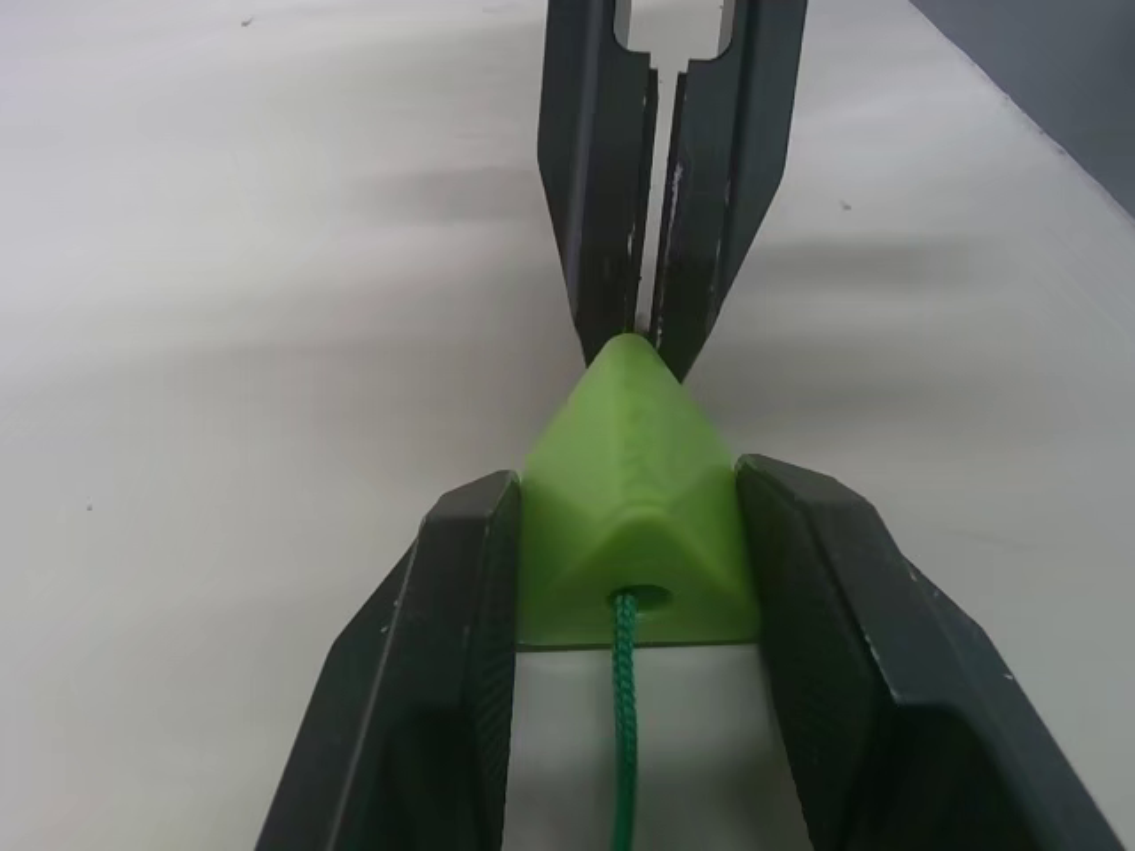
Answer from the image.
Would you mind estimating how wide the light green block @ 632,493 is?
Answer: 28mm wide.
